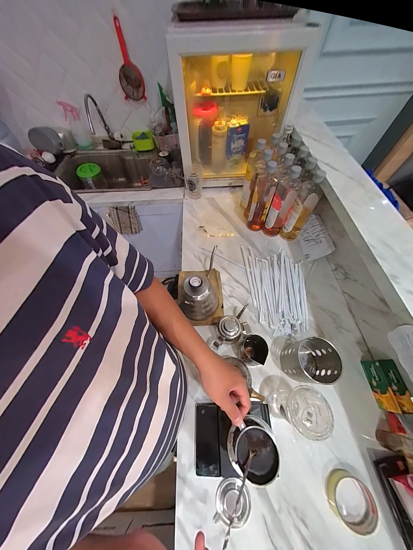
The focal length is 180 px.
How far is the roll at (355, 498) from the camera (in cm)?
37.7
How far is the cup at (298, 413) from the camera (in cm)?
41.3
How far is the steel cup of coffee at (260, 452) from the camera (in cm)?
32.4
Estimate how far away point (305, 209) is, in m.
0.61
